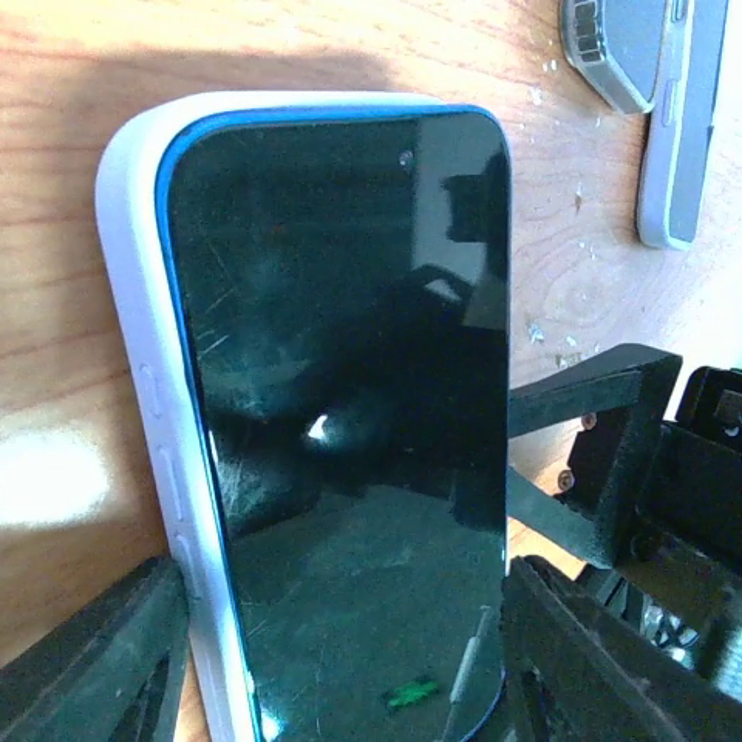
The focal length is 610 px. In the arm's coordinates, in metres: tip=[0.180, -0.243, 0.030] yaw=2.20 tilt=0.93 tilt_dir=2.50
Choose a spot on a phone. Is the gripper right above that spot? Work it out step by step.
Phone: pixel (305, 246)
Going straight down, the gripper lands at: (321, 583)
Gap right in the image ≈ -0.003 m
Gap up in the image ≈ 0.054 m
Image right, in the arm's axes = (cos(yaw), sin(yaw)) = (cos(2.20), sin(2.20)) = (-0.589, 0.808)
Image up, in the arm's axes = (-sin(yaw), cos(yaw)) = (-0.808, -0.589)
Move = gap right · image right + gap up · image up = -0.003 · (-0.589, 0.808) + 0.054 · (-0.808, -0.589) = (-0.042, -0.034) m
Goal = tip + move = (0.180, -0.243) + (-0.042, -0.034) = (0.138, -0.277) m
Distance to move = √((-0.042)² + (-0.034)²) = 0.054 m
Lined up (within 0.02 m)? 0.054 ≥ 0.02, so no
